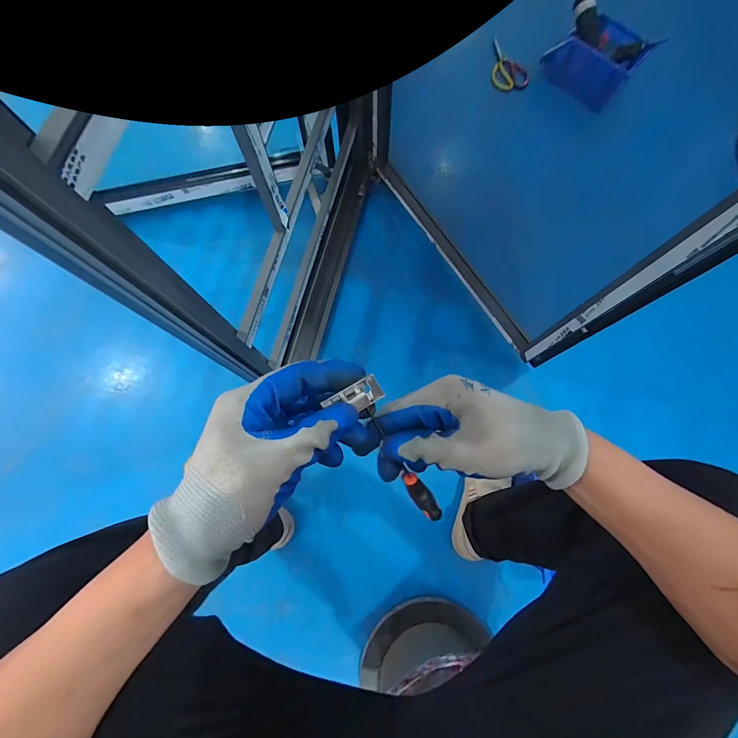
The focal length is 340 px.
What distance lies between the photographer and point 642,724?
27.8cm

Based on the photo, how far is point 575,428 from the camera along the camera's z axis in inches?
9.07

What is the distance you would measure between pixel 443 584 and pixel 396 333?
0.539 m

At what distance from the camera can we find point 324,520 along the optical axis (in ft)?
2.395

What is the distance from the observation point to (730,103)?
2.750 ft

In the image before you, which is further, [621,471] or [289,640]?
[289,640]

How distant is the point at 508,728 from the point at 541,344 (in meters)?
0.577

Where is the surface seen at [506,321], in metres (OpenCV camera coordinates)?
(0.311, -0.107, 0.766)

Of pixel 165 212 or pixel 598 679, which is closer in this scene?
pixel 598 679

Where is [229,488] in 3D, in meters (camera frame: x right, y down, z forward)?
(-0.080, 0.068, 0.193)

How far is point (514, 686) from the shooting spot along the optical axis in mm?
322

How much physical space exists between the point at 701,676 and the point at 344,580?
57.3cm

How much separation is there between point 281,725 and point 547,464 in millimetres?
344

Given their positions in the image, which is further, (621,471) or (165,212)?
(165,212)

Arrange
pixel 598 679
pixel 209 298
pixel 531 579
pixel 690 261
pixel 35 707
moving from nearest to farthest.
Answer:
pixel 35 707
pixel 598 679
pixel 690 261
pixel 531 579
pixel 209 298

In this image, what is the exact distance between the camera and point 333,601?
0.681m

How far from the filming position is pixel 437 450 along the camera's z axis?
0.808 feet

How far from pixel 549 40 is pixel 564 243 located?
0.551 m

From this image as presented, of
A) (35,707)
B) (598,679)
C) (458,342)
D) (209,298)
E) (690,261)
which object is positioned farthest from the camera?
(209,298)

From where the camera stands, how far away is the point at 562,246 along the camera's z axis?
3.695 ft

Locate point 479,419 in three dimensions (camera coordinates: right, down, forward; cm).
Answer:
(7.7, 3.6, 23.5)

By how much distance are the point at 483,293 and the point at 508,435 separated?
0.623m

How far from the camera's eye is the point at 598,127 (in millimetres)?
1019
